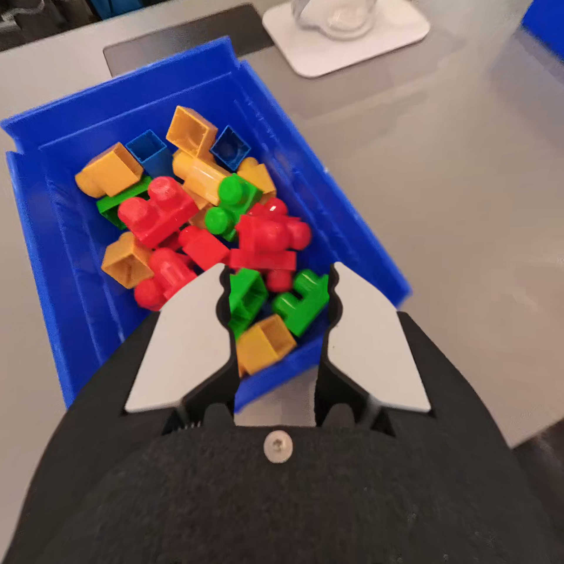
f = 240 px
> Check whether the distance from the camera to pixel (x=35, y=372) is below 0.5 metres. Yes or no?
Yes
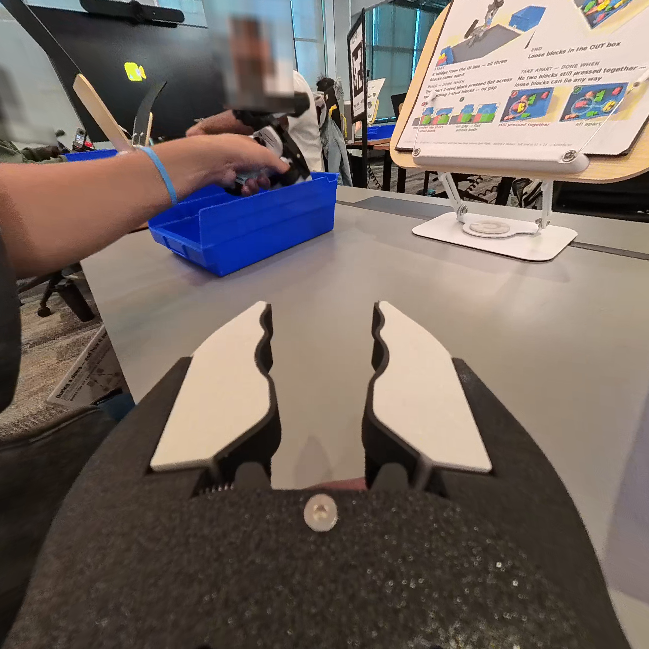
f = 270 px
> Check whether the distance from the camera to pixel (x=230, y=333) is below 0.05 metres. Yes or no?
No
